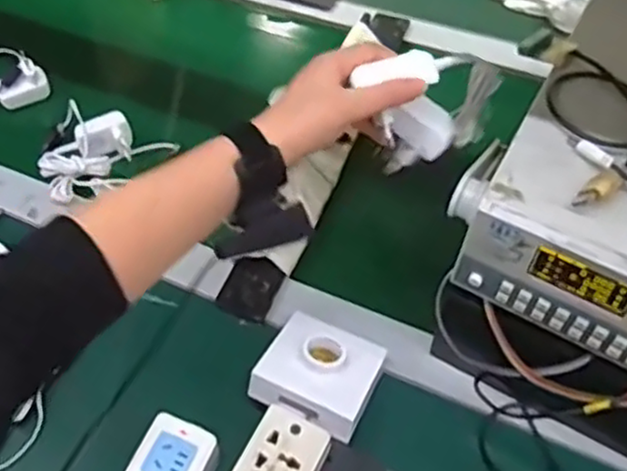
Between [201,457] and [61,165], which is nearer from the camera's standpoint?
[201,457]

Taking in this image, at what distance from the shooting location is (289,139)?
468 millimetres

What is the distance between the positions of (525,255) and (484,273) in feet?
0.132

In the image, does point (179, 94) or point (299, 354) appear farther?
point (179, 94)

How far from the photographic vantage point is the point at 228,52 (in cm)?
135.6

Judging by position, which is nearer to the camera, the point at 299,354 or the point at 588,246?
the point at 588,246

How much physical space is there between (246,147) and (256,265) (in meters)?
0.231

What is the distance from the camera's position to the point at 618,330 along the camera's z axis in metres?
0.486

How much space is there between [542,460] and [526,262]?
0.624 ft

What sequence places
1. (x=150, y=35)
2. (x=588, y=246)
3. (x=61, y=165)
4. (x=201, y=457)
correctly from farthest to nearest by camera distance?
(x=150, y=35) → (x=61, y=165) → (x=201, y=457) → (x=588, y=246)

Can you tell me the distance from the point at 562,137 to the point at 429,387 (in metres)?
0.244

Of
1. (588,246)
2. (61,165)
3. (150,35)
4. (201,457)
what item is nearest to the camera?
(588,246)

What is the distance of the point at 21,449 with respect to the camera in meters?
0.568

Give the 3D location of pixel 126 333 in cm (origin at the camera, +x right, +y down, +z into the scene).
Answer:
(-16.7, 8.3, 62.0)

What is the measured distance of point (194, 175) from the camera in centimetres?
44.2

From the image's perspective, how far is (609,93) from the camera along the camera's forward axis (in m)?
0.541

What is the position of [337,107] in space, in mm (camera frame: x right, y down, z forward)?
(16, -90, 473)

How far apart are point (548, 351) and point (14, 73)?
0.655 meters

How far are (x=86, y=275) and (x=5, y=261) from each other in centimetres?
4.7

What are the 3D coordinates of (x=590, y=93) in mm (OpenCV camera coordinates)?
(212, -113, 542)

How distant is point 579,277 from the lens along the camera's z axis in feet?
1.550

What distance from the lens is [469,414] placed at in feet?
2.018

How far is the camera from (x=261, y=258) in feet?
2.202
